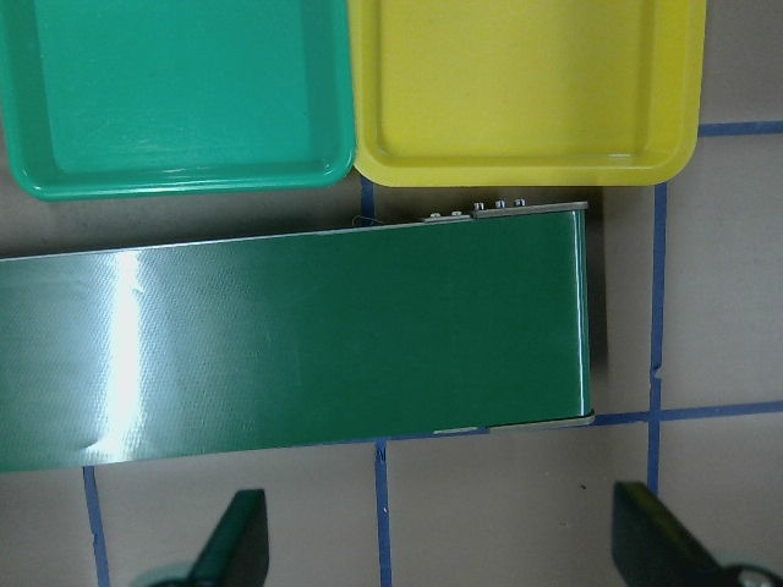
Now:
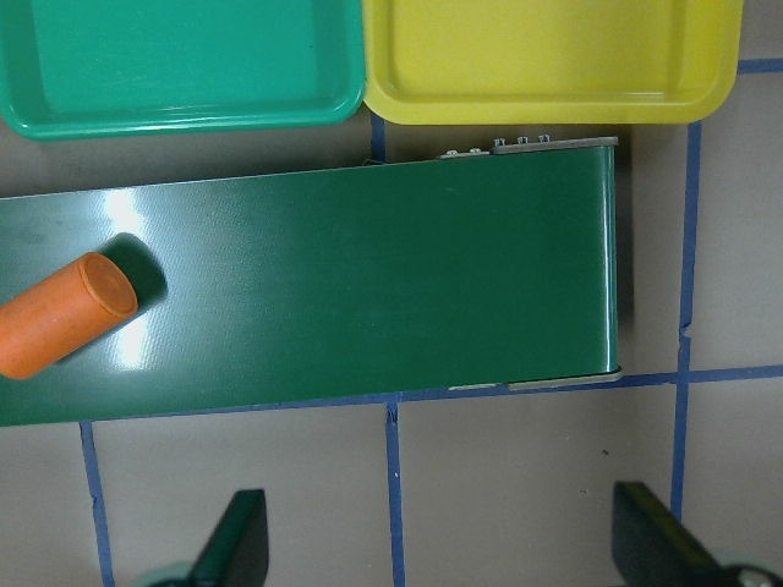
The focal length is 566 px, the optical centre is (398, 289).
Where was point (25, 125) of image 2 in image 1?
[37, 187]
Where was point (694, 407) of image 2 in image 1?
[665, 444]
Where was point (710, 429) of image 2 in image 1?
[680, 464]
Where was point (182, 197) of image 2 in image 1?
[185, 258]
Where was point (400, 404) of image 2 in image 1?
[388, 443]
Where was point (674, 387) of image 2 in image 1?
[646, 425]
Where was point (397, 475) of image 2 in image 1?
[385, 510]
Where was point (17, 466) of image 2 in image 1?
[22, 505]
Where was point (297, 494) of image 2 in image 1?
[291, 530]
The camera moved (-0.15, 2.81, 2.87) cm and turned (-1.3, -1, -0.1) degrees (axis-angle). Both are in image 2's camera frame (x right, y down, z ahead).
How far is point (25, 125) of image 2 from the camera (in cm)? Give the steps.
Same point in image 1: (37, 187)
Lens distortion: small
Without the rotation = (37, 187) rotated by (1.3, 1, 0.1) degrees = (49, 174)
Parallax in y = 174 - 125 = 49 px
Pixels from centre = 174 - 289 = -115 px
Depth = (focal length * move down - pixels from centre * move ahead) / parallax = (566 * 2.81 - (-115) * 2.87) / 49 = (1590.46 - (-330.05)) / 49 = 1920.51 / 49 = 39.2 cm
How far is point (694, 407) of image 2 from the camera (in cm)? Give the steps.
Same point in image 1: (665, 444)
Lens distortion: small
Without the rotation = (665, 444) rotated by (1.3, 1, 0.1) degrees = (675, 432)
Parallax in y = 432 - 407 = 25 px
Pixels from centre = 432 - 289 = 143 px
Depth = (focal length * move down - pixels from centre * move ahead) / parallax = (566 * 2.81 - 143 * 2.87) / 25 = (1590.46 - 410.41) / 25 = 1180.05 / 25 = 47.2 cm
